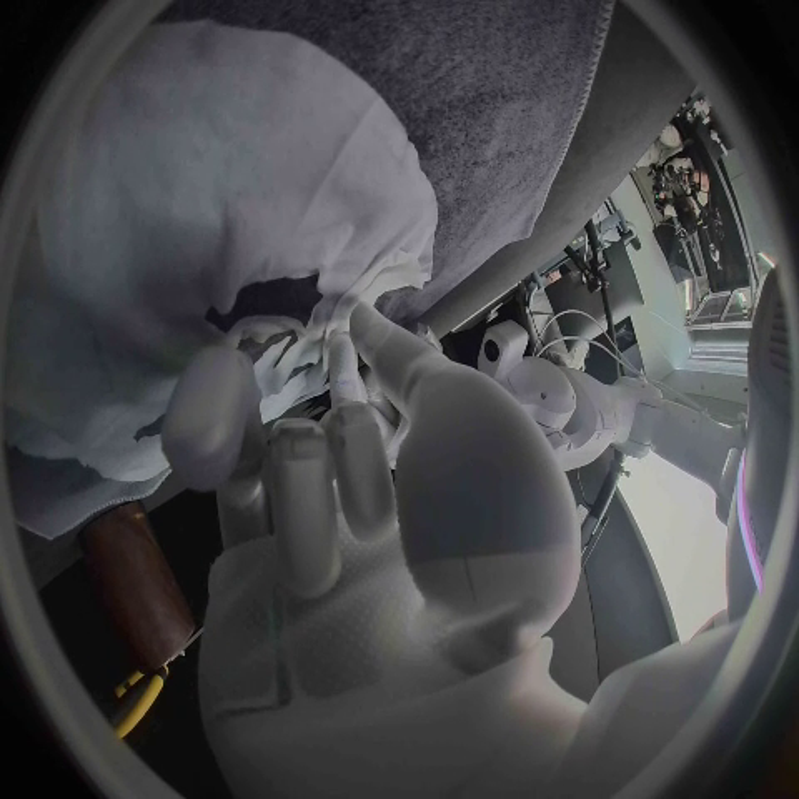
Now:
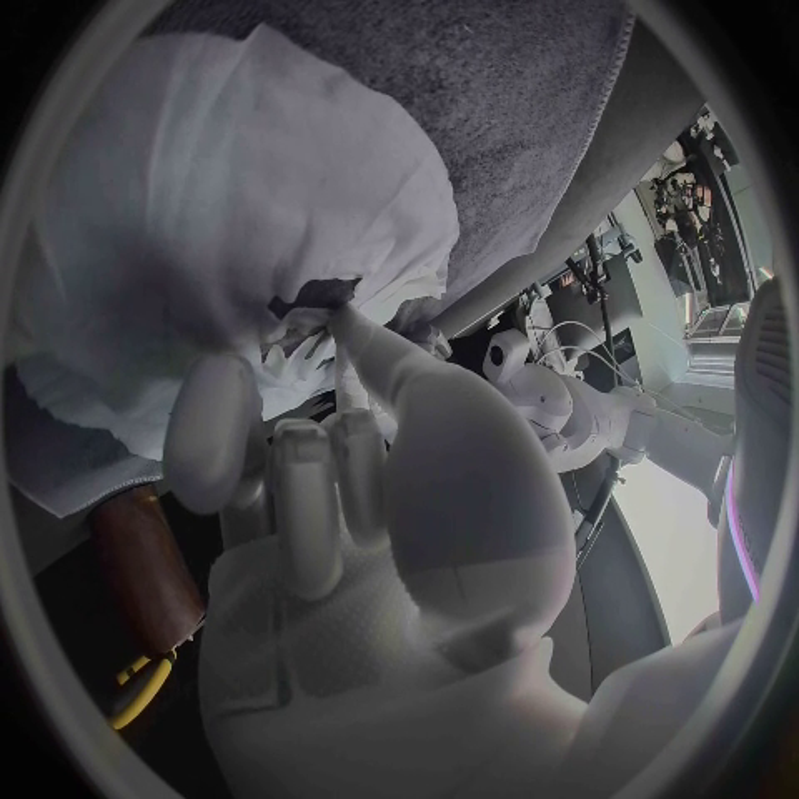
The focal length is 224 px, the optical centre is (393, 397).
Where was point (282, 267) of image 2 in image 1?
[209, 272]
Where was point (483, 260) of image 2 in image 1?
[472, 246]
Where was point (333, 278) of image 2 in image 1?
[281, 278]
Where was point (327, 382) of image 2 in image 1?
[310, 387]
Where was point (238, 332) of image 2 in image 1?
[182, 348]
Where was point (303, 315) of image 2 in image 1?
[256, 322]
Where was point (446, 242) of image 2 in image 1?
[423, 220]
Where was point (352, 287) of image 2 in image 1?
[312, 285]
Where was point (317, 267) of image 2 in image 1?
[252, 266]
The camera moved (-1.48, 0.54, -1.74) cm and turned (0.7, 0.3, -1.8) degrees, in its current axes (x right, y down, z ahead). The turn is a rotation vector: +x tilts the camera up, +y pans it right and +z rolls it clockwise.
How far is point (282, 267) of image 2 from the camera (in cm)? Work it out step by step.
Same point in image 1: (209, 272)
Lens distortion: too large to triangulate
Estimated depth ≈ 6.5 cm
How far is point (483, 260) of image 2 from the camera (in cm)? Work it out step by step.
Same point in image 1: (472, 246)
Lens distortion: too large to triangulate
Estimated depth ≈ 16.8 cm
